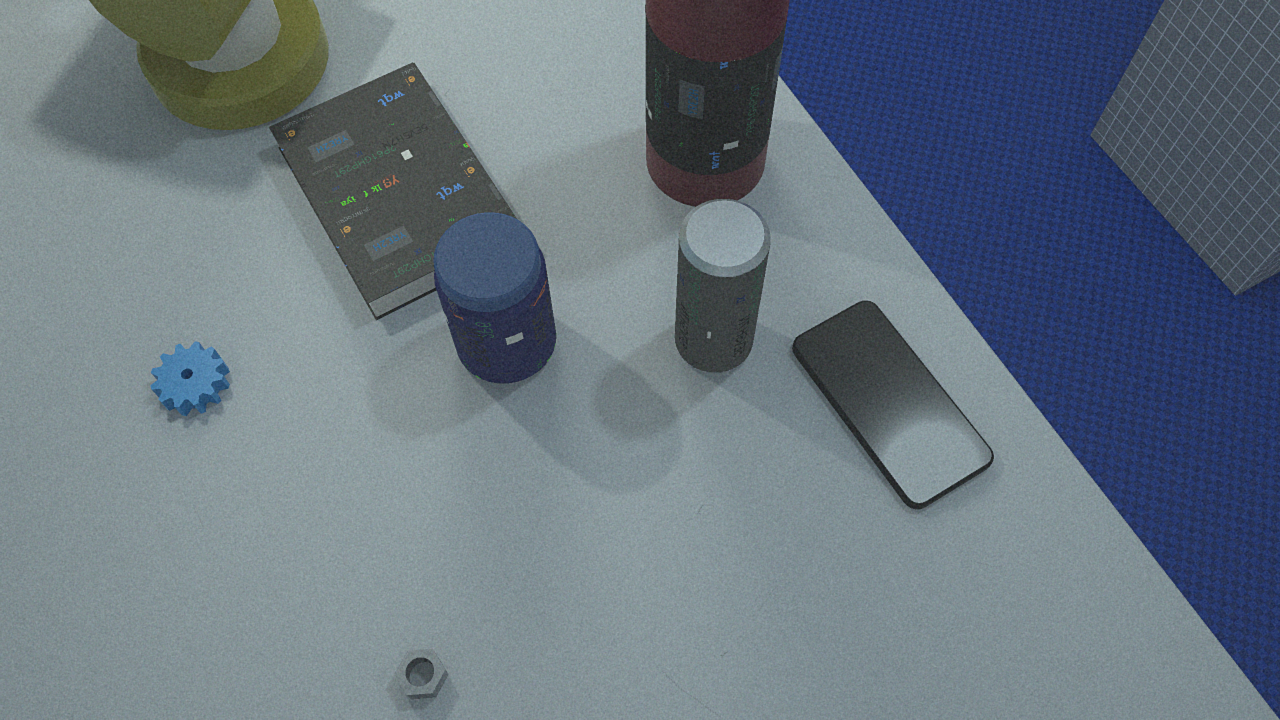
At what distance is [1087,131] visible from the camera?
6.498 feet

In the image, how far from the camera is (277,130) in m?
0.838

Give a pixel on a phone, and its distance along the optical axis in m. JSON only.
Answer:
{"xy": [892, 404], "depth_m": 0.757}

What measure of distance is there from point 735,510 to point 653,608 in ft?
0.267

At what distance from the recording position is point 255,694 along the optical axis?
2.247ft

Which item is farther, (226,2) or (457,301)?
(226,2)

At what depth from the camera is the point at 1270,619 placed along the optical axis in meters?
1.606

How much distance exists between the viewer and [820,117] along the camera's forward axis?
6.555 feet

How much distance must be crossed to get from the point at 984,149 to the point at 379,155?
138.9cm

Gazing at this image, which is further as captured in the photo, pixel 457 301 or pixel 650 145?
pixel 650 145

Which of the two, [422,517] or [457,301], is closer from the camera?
[457,301]

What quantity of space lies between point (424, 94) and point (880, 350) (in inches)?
14.90

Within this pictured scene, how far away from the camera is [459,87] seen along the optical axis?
2.909 ft

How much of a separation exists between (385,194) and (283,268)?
0.089m

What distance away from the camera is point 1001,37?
207.5 cm

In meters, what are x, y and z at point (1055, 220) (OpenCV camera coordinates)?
(0.680, -0.228, 1.901)

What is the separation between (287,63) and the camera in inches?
33.60

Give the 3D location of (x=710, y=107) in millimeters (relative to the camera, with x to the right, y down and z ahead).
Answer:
(45, -160, 735)

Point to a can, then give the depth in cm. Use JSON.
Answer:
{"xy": [719, 283], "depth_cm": 66.7}
